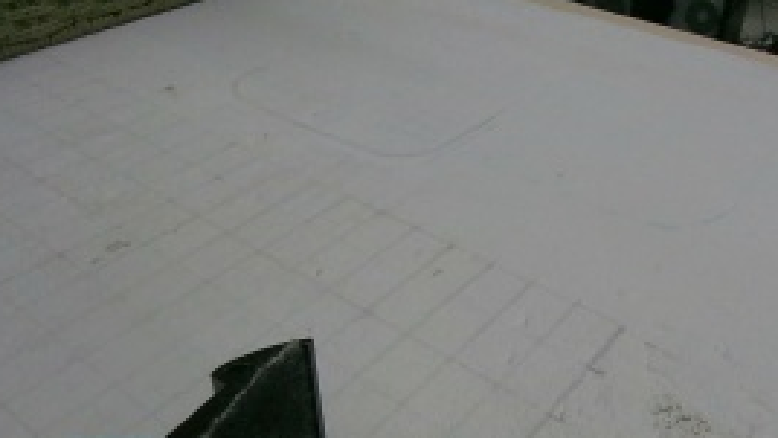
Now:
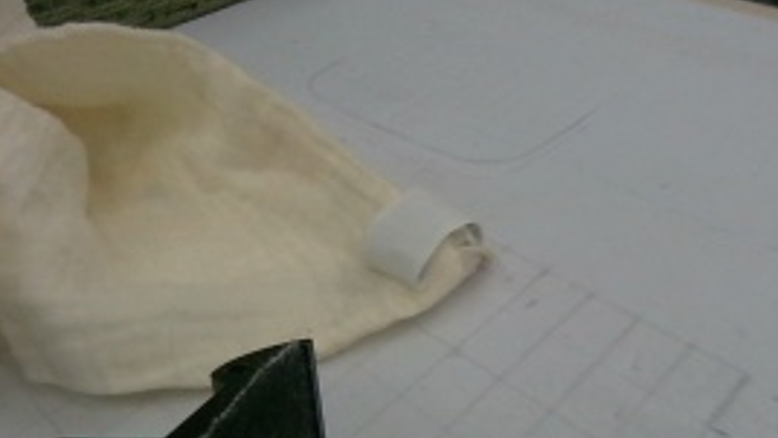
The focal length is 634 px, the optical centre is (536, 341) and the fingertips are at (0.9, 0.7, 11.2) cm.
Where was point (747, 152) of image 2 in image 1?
[635, 147]
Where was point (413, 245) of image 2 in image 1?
[332, 225]
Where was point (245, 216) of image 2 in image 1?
[176, 202]
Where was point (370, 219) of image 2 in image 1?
[291, 204]
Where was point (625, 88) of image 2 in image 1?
[531, 93]
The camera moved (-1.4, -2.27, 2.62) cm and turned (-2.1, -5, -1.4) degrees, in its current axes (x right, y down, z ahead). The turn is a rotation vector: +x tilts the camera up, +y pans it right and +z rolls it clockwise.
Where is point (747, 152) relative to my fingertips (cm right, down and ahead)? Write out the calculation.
In image 1: (635, 147)
Lens distortion: small
Corrected for the turn = (635, 147) rotated by (2.1, 5, 1.4) degrees = (699, 121)
Disparity in x = 699 - 747 = -48 px
Pixels from centre = 699 - 536 = 163 px
Depth = (focal length · move right - pixels from centre · move ahead) / disparity = (634 · (-1.4) - 163 · 2.62) / (-48) = (-887.6 - 427.06) / (-48) = -1314.66 / (-48) = 27.4 cm
Right of the camera = (x - centre x) · depth / focal length = (747 - 536) · 27.4 / 634 = 9.1 cm
Down from the camera = (y - centre y) · depth / focal length = (152 - 341) · 27.4 / 634 = -8.2 cm
From the fingertips = (right, down, depth) - fingertips = (9.1, -8.2, 27.4) - (0.9, 0.7, 11.2) = (8.2, -8.9, 16.2) cm
Would the fingertips close on that exact spot? no
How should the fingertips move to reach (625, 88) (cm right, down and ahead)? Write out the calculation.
In image 1: (531, 93)
Lens distortion: small
Corrected for the turn = (531, 93) rotated by (2.1, 5, 1.4) degrees = (593, 65)
Disparity in x = 593 - 625 = -32 px
Pixels from centre = 593 - 536 = 57 px
Depth = (focal length · move right - pixels from centre · move ahead) / disparity = (634 · (-1.4) - 57 · 2.62) / (-32) = (-887.6 - 149.34) / (-32) = -1036.94 / (-32) = 32.4 cm
Right of the camera = (x - centre x) · depth / focal length = (625 - 536) · 32.4 / 634 = 4.5 cm
Down from the camera = (y - centre y) · depth / focal length = (88 - 341) · 32.4 / 634 = -12.9 cm
From the fingertips = (right, down, depth) - fingertips = (4.5, -12.9, 32.4) - (0.9, 0.7, 11.2) = (3.6, -13.6, 21.2) cm
Would the fingertips close on that exact spot? no
